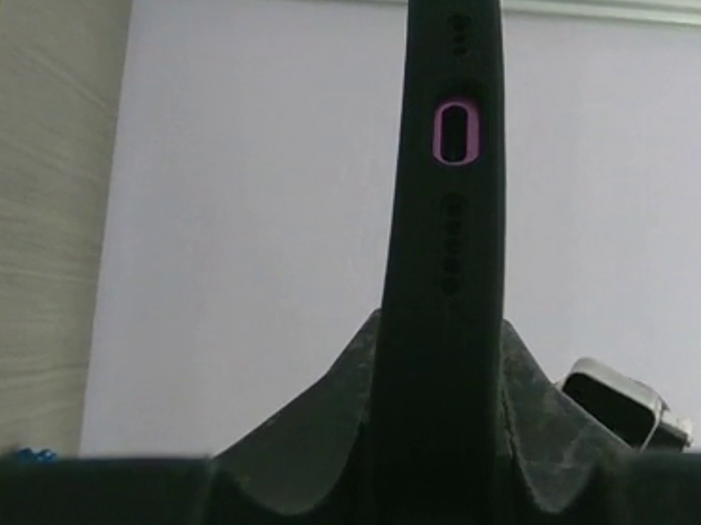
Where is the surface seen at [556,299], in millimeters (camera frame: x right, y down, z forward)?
(226, 40, 876)

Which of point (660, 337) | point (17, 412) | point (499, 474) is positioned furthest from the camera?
point (660, 337)

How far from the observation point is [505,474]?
7.9 centimetres

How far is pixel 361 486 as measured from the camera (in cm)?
8.4

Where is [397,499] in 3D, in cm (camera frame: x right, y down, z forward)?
(0.5, 2.4, 8.4)

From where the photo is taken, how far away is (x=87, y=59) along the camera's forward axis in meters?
0.80

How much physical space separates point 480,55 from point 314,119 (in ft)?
2.68

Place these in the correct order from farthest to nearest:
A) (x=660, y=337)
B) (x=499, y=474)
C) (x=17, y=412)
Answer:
1. (x=660, y=337)
2. (x=17, y=412)
3. (x=499, y=474)

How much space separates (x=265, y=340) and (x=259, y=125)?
23.4cm

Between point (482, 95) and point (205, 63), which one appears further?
point (205, 63)

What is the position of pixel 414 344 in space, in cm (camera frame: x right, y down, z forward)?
(0.7, 0.9, 8.8)

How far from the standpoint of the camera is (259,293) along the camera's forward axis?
894 millimetres

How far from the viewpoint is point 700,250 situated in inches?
34.25

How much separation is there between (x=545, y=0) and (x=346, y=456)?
886mm

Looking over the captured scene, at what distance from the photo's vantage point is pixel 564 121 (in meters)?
0.89

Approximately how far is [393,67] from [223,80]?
7.38 inches

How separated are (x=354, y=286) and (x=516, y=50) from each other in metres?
0.32

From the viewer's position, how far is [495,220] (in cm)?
9.2

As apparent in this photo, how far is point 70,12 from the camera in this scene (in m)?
0.75

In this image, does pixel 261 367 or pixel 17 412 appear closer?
pixel 17 412

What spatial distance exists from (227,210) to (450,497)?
2.741 ft

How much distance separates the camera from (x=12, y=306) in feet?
2.28

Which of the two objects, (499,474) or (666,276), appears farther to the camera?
(666,276)
